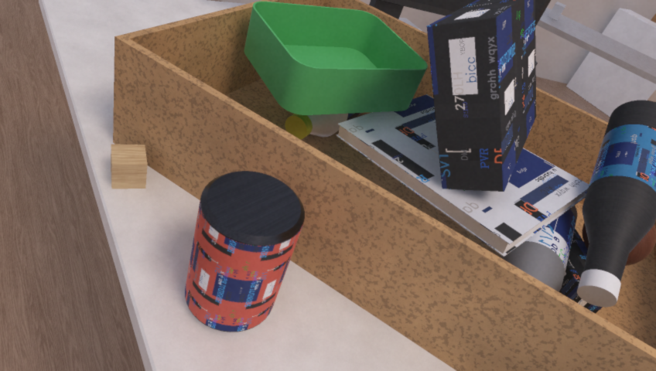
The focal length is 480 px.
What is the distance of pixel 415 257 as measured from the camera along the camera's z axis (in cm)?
37.6

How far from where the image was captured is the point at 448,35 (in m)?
0.395

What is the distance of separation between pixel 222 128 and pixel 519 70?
296mm

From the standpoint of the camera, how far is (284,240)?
0.319 meters

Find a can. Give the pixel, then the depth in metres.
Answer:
(241, 249), 0.311 metres

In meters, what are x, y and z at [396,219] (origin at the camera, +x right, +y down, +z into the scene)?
(0.053, 0.026, 0.369)

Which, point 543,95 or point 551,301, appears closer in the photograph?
point 551,301

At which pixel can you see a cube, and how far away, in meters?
[128, 166], 0.442 meters

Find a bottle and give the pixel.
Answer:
[619,199]

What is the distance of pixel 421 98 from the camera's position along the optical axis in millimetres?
609

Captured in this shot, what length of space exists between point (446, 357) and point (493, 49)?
0.260 metres

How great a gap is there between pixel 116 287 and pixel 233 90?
692 millimetres

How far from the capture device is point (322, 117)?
0.573 m

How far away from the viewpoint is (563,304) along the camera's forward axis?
0.332 m

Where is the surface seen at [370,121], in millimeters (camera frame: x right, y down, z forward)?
(49, -73, 546)

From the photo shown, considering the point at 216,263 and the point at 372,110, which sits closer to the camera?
the point at 216,263

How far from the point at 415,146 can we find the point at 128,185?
29.3cm

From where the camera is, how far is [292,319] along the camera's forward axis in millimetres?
401

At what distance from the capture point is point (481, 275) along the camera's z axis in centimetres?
35.4

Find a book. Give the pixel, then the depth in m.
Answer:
(473, 209), 0.438 m

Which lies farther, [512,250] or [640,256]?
[640,256]
